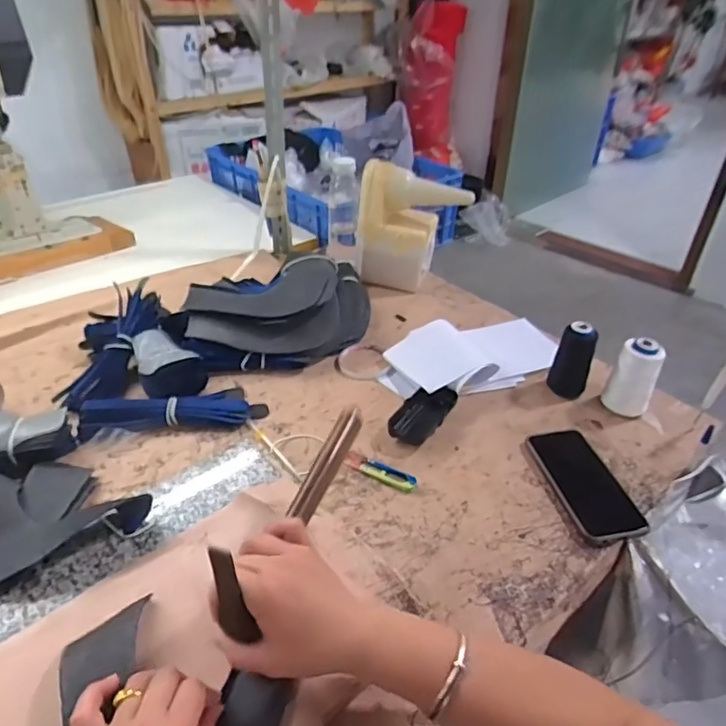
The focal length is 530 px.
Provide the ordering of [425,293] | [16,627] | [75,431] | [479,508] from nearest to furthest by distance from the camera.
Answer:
[16,627] → [479,508] → [75,431] → [425,293]

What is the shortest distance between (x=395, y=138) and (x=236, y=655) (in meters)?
1.279

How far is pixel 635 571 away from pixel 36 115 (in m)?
2.504

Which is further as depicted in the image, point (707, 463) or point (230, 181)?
point (230, 181)

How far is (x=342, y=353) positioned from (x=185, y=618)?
44.1 centimetres

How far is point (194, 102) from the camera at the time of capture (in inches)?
82.90

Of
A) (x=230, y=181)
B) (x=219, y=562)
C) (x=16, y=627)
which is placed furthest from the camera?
(x=230, y=181)

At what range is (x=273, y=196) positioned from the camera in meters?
0.978

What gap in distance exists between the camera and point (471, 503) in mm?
594

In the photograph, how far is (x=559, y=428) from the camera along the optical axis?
2.278 ft

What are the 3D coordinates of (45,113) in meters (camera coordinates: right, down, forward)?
(-1.257, -0.988, 2.117)

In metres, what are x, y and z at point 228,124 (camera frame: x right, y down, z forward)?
(-0.546, -0.967, 2.171)

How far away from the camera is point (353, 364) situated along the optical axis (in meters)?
0.790

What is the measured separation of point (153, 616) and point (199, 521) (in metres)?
0.098

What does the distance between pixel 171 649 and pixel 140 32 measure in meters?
2.097

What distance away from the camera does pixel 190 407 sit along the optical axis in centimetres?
66.7

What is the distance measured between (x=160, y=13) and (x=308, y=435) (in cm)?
195.8

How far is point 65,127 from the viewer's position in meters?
2.165

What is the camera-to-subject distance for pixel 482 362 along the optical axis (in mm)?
747

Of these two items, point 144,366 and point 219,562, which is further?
point 144,366

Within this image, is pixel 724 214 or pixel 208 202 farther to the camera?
pixel 724 214

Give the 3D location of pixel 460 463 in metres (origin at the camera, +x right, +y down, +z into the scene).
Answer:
(0.117, 0.121, 0.643)

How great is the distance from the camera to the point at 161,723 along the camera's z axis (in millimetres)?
343
